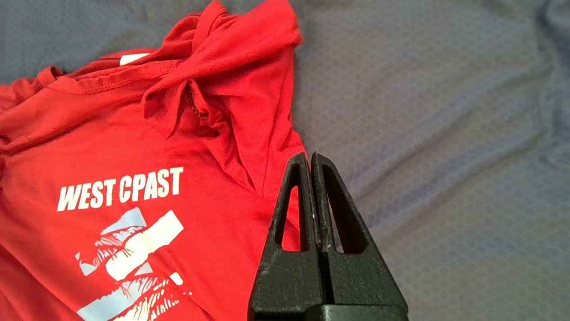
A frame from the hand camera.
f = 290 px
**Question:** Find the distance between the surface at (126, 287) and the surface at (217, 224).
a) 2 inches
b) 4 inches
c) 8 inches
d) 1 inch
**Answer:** b) 4 inches

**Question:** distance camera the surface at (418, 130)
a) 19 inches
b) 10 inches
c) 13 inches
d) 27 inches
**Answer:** b) 10 inches

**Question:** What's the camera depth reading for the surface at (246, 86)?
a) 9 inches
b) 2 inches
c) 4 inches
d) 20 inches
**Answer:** a) 9 inches

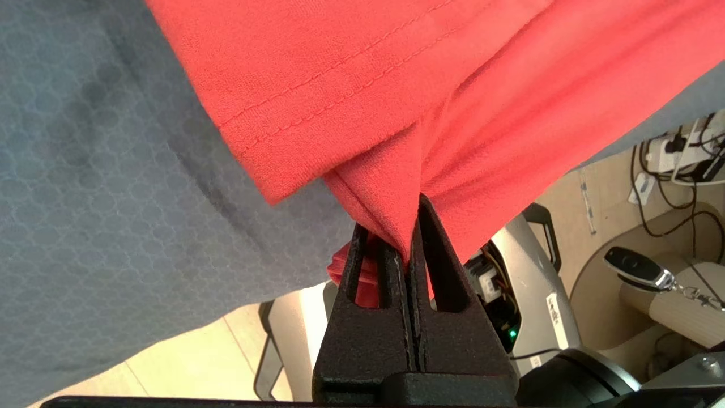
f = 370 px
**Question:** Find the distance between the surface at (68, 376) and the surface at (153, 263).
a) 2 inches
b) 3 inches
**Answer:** b) 3 inches

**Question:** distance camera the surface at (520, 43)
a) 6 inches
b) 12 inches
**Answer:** a) 6 inches

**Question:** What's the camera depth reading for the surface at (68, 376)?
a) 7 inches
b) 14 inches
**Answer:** a) 7 inches

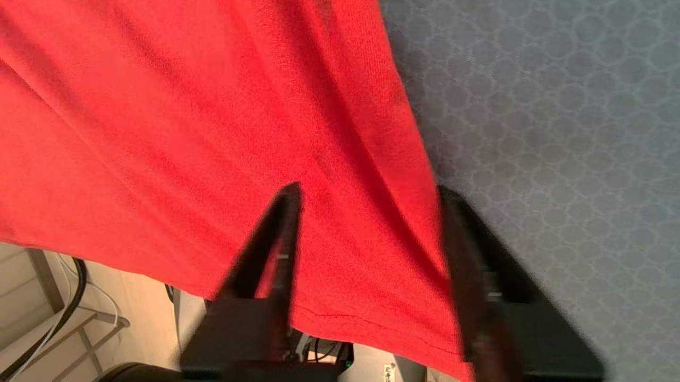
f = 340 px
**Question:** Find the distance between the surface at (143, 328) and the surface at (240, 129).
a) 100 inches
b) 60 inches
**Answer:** b) 60 inches

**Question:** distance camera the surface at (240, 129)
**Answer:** 5 inches

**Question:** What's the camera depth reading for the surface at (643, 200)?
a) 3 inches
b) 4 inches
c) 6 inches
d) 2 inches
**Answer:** b) 4 inches

